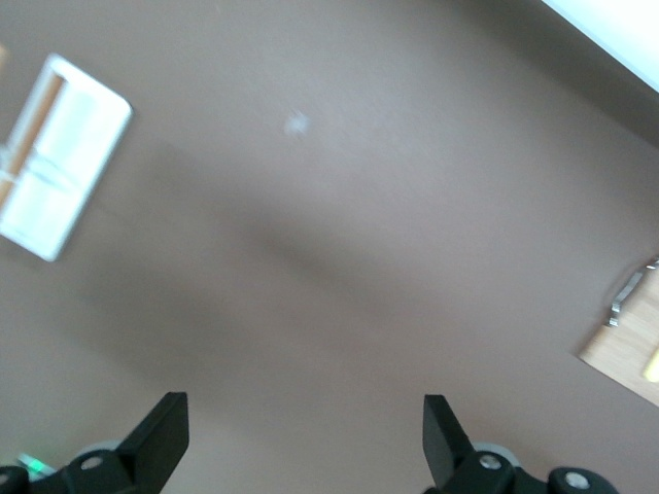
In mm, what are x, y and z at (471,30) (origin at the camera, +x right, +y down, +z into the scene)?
(170, -271, 485)

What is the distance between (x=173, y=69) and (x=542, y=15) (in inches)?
18.02

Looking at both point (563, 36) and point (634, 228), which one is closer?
point (563, 36)

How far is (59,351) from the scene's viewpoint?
576 millimetres

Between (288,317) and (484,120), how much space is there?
37.0 cm

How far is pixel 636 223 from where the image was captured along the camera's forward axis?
21.13 inches

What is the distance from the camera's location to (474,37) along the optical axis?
0.49 meters

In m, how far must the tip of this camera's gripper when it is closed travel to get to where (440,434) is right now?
0.06

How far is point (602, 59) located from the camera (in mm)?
492

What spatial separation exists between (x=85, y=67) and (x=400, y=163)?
0.41 metres

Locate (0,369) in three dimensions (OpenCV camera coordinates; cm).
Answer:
(-48.8, 17.4, 58.2)

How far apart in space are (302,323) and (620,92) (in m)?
0.51

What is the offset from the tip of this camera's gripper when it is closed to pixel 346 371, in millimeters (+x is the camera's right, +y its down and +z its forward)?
(30, 113, 419)

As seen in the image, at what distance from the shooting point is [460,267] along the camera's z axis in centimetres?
55.0

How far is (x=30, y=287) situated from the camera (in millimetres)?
555

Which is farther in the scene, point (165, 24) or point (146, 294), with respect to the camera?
point (146, 294)

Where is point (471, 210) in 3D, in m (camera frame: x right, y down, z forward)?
(0.185, -0.055, 0.533)

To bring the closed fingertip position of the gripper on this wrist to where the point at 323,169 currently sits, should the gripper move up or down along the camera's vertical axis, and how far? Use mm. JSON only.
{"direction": "up", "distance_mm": 169}

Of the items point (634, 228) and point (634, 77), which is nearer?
point (634, 77)

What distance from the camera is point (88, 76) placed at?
49.1 cm

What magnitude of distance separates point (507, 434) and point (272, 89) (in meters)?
0.60

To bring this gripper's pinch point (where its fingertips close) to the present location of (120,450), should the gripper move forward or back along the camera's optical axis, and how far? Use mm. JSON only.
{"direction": "back", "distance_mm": 49}

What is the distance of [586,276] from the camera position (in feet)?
1.81

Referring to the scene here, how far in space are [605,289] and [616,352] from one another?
101 mm

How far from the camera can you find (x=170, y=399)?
141 millimetres
